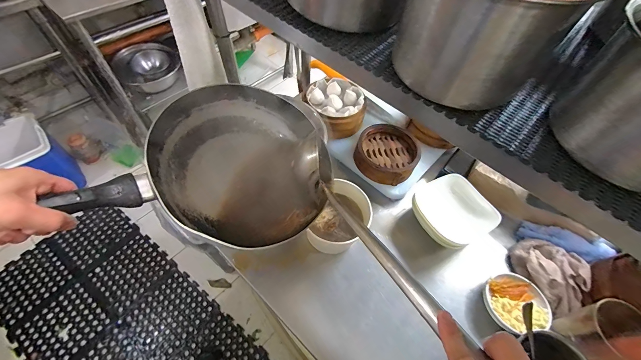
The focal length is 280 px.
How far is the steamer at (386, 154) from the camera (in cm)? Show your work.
Edge pixels: (352, 155), (420, 155)
True span ≈ 16.4 cm
Span in the image = 420 - 352 = 68 px
Depth = focal length * true span / span in the image = 280 * 16.4 / 68 = 67.5 cm
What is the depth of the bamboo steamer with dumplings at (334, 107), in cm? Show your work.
Edge pixels: (316, 80), (356, 133)
True span ≈ 17.2 cm
Span in the image = sqrt((356 - 316)^2 + (133 - 80)^2) = 66 px
Depth = focal length * true span / span in the image = 280 * 17.2 / 66 = 73.0 cm
